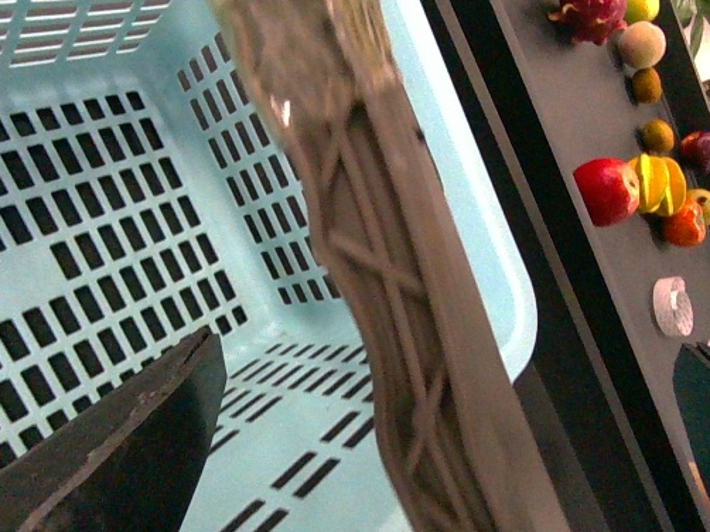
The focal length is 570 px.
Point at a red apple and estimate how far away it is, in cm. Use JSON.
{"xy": [608, 181], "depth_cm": 77.2}
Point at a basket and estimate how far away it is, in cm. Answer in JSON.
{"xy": [123, 205], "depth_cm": 34.4}
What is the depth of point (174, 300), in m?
0.36
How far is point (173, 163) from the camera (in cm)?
37.2
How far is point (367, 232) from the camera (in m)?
0.07
